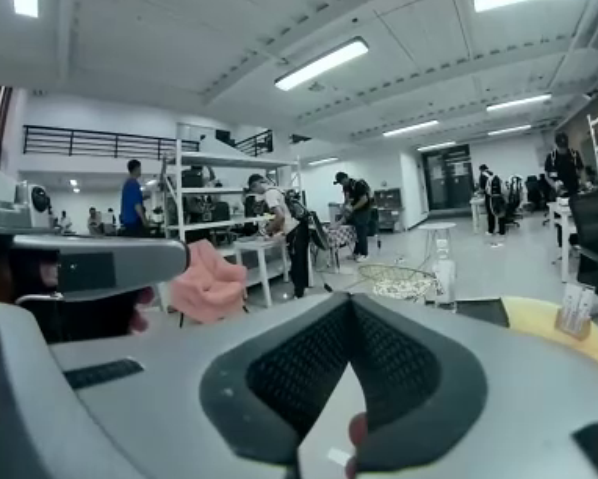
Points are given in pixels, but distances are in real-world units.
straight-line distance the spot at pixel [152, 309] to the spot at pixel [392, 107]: 5.2 m
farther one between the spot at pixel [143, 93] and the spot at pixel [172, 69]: the spot at pixel [143, 93]
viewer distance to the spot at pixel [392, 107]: 3.9 m
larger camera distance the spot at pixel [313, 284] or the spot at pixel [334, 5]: the spot at pixel [313, 284]
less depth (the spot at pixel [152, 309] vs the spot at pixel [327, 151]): the spot at pixel [152, 309]
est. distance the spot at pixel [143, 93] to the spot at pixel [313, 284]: 3.7 m
